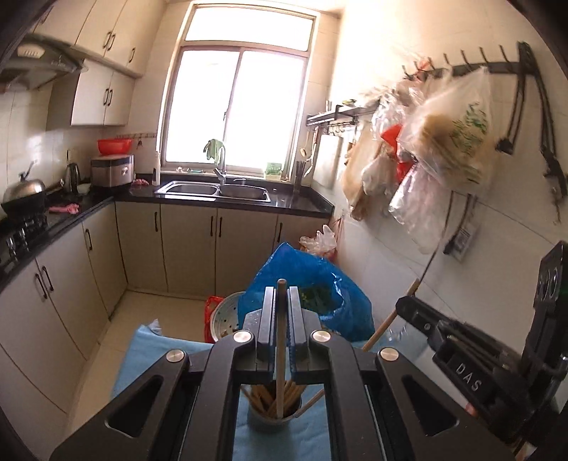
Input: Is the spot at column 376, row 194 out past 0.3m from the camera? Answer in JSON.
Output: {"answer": true}
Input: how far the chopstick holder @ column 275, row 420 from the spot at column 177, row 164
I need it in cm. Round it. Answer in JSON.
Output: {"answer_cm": 191}
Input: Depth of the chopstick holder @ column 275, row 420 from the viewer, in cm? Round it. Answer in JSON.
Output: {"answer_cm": 24}
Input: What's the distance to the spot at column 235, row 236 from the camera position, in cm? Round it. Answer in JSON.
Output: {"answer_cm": 133}
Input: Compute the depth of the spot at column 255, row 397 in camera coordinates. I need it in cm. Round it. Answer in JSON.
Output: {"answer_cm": 26}
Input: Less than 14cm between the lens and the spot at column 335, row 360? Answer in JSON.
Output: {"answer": true}
